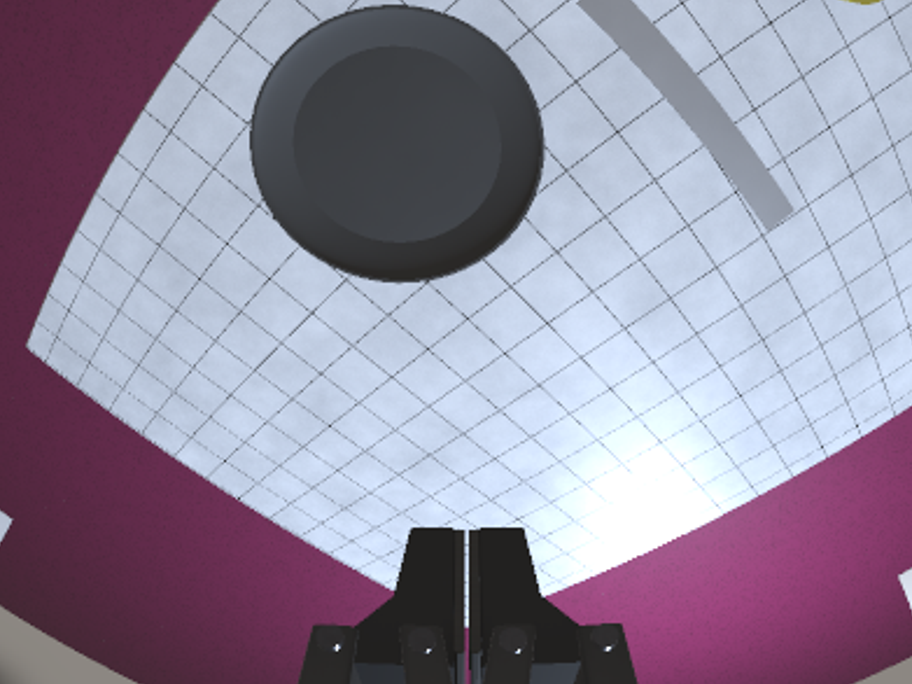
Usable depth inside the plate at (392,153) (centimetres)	1.0 cm
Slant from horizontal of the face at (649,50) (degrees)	0°
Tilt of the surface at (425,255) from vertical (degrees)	70°
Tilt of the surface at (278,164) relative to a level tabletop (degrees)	20°
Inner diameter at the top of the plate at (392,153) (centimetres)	18.0 cm
